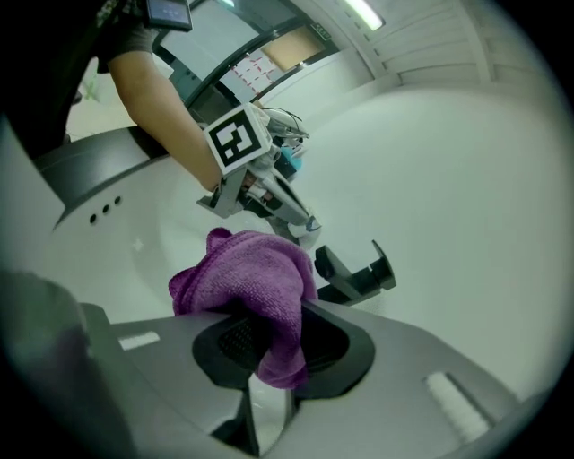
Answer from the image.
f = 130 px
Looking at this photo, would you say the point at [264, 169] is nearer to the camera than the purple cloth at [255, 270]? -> no
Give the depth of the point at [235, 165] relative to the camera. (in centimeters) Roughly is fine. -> 14
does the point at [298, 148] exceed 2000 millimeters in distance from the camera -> no
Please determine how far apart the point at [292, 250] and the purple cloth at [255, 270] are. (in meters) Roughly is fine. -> 0.03
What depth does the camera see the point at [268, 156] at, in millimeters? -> 176
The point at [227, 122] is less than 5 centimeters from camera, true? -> no
